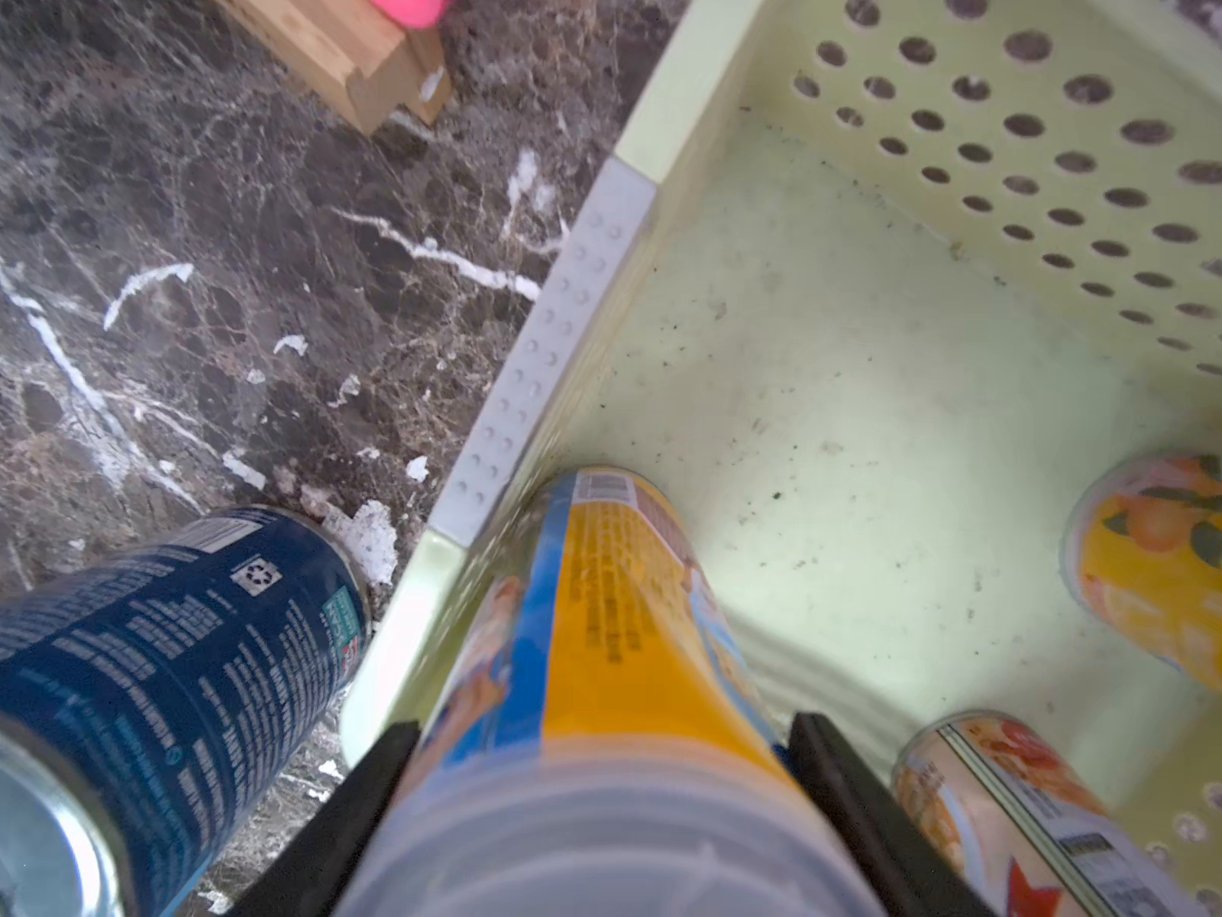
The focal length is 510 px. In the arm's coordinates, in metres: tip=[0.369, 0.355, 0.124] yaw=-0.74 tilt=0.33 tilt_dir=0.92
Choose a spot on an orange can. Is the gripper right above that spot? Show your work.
Orange can: pixel (1195, 555)
Spot straight below the gripper: (603, 559)
Gap right in the picture ≈ 0.173 m
Gap up in the picture ≈ 0.018 m
Picture right, in the arm's axes = (cos(yaw), sin(yaw)) = (cos(-0.74), sin(-0.74)) = (0.738, -0.674)
Picture up, in the arm's axes = (-sin(yaw), cos(yaw)) = (0.674, 0.738)
Move = gap right × picture right + gap up × picture up = 0.173 × (0.738, -0.674) + 0.018 × (0.674, 0.738) = (0.140, -0.103) m
New position = tip + move = (0.369, 0.355) + (0.140, -0.103) = (0.509, 0.252) m
Length of the move = √(0.140² + (-0.103)²) = 0.174 m
Lined up (within 0.02 m)? 0.174 ≥ 0.02, so no
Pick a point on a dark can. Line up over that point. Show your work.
Dark can: pixel (90, 724)
Spot straight below the gripper: (603, 559)
Gap right in the picture ≈ -0.101 m
Gap up in the picture ≈ 0.000 m
Picture right, in the arm's axes = (cos(yaw), sin(yaw)) = (cos(-0.74), sin(-0.74)) = (0.738, -0.674)
Picture up, in the arm's axes = (-sin(yaw), cos(yaw)) = (0.674, 0.738)
Move = gap right × picture right + gap up × picture up = -0.101 × (0.738, -0.674) + 0.000 × (0.674, 0.738) = (-0.075, 0.068) m
New position = tip + move = (0.369, 0.355) + (-0.075, 0.068) = (0.294, 0.423) m
Length of the move = √((-0.075)² + 0.068²) = 0.101 m
Lined up before moving (within 0.02 m)? 0.101 ≥ 0.02, so no
